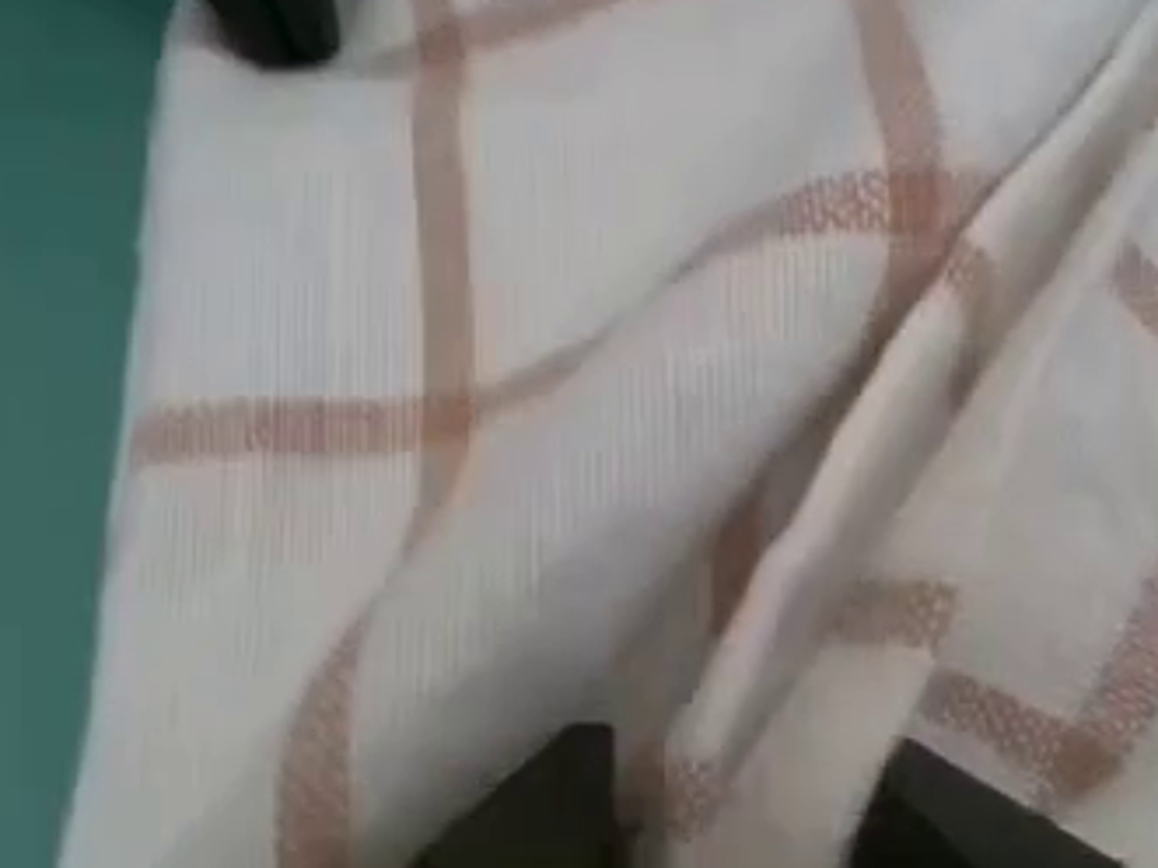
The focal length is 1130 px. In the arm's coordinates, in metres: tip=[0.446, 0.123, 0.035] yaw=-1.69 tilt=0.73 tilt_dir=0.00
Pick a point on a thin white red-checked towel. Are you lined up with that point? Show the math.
Thin white red-checked towel: pixel (1002, 351)
Spot straight below the gripper: (739, 772)
Gap right in the picture ≈ 0.027 m
Gap up in the picture ≈ 0.041 m
Picture right, in the arm's axes = (cos(yaw), sin(yaw)) = (cos(-1.69), sin(-1.69)) = (-0.119, -0.993)
Picture up, in the arm's axes = (-sin(yaw), cos(yaw)) = (0.993, -0.119)
Move = gap right × picture right + gap up × picture up = 0.027 × (-0.119, -0.993) + 0.041 × (0.993, -0.119) = (0.037, -0.032) m
New position = tip + move = (0.446, 0.123) + (0.037, -0.032) = (0.483, 0.091) m
Distance to move = √(0.037² + (-0.032)²) = 0.049 m
Lined up (within 0.02 m)? 0.049 ≥ 0.02, so no
